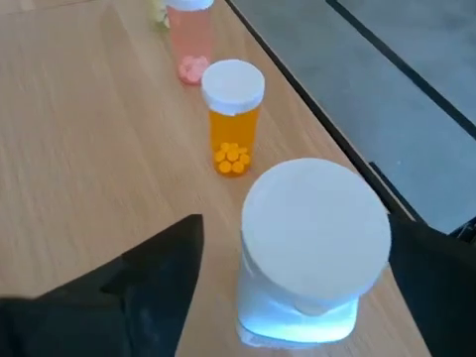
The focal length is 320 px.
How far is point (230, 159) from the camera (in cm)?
16.4
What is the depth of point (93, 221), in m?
0.151
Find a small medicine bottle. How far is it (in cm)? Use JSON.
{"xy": [233, 80], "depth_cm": 13.1}
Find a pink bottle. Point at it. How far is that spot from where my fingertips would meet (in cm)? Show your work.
Where the fingertips would meet: at (299, 232), depth ≈ 10.9 cm
Pink bottle: at (197, 34), depth ≈ 18.3 cm
Forward = object depth - fingertip depth = 18.3 - 10.9 = 7.4 cm
Right of the fingertips ≈ -5.1 cm
Down from the fingertips ≈ -10.0 cm
Straight-line distance = sqrt(forward^2 + right^2 + down^2) = sqrt(7.4^2 + (-5.1)^2 + (-10.0)^2) = 13.4 cm
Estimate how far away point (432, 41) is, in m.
1.725
